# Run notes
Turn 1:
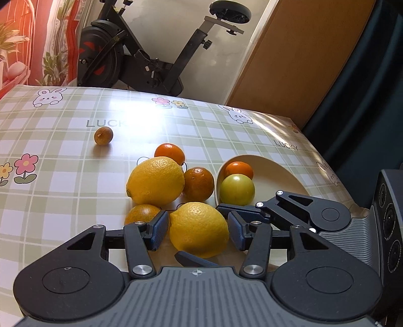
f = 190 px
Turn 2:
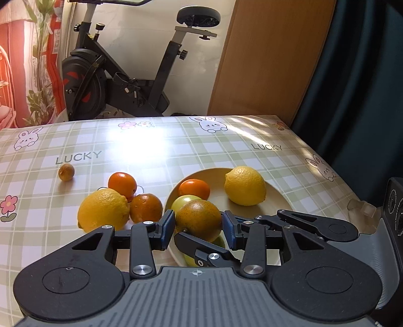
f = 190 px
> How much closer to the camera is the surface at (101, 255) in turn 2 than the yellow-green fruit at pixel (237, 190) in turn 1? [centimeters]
15.5 centimeters
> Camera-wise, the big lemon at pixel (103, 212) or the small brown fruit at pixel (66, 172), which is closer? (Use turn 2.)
The big lemon
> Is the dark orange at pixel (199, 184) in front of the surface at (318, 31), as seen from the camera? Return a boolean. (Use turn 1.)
True
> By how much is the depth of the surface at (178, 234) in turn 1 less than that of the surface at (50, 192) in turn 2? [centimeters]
8.8 centimeters
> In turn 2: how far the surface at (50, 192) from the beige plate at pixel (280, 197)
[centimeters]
36.2 centimeters
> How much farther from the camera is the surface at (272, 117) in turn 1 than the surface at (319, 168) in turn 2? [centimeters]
15.0 centimeters
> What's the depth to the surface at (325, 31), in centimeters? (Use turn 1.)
38.4 centimeters
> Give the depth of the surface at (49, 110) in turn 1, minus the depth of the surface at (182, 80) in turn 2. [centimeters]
-94.7 centimeters
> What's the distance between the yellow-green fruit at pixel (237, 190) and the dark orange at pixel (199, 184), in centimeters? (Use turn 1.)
4.7 centimeters
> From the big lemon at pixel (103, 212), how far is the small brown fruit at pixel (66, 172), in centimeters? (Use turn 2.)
12.0 centimeters
